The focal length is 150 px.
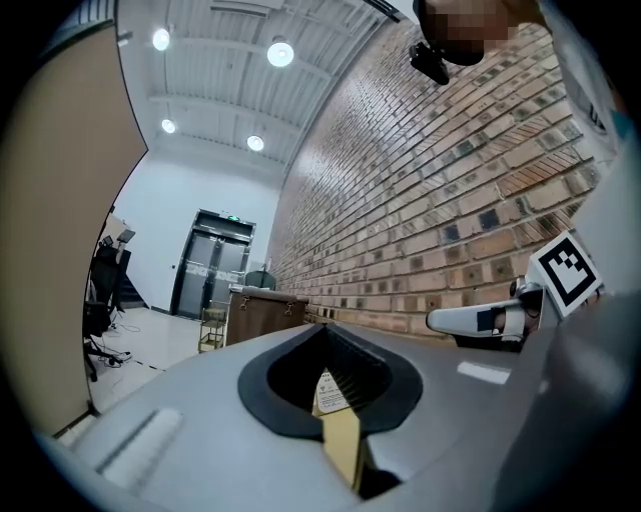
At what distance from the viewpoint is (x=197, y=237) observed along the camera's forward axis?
3865 mm

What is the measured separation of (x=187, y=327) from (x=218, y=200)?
378.1 centimetres

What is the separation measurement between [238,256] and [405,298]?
477.7cm

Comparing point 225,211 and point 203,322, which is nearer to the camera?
point 203,322

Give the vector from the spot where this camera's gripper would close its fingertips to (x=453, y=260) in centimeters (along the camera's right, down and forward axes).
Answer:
(33.1, -3.3, 20.3)

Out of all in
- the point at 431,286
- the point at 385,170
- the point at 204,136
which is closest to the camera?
the point at 431,286

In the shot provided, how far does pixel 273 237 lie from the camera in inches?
146.20

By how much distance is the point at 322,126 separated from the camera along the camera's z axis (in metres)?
2.145

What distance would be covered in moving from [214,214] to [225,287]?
2.281 m

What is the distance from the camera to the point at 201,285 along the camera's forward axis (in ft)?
11.993

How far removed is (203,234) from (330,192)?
4.602 meters

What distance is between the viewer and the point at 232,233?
14.163 feet

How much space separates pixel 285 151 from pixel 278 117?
1.339 meters

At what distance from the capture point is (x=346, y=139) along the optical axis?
1091 mm

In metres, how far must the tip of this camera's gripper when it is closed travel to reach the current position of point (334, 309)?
0.678

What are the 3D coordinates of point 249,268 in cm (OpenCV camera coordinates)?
(-211.5, 47.8, 426.7)

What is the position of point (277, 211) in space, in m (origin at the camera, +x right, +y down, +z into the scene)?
(-1.265, -1.225, 4.309)

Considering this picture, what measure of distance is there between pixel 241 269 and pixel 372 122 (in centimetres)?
463.2

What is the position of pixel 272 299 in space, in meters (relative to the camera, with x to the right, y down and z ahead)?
(-0.239, 0.236, 0.719)

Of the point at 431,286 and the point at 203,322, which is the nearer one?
the point at 431,286

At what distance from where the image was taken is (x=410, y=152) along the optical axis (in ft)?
1.618

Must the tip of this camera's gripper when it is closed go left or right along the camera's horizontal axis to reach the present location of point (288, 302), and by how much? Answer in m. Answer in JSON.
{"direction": "left", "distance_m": 0.170}

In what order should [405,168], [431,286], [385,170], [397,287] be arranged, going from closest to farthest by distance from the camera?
[431,286] < [397,287] < [405,168] < [385,170]

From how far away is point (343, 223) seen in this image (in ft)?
2.811

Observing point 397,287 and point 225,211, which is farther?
point 225,211

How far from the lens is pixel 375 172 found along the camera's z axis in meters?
0.677

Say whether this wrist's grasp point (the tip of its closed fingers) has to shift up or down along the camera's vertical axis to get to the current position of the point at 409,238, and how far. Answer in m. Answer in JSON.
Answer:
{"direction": "up", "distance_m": 0.100}
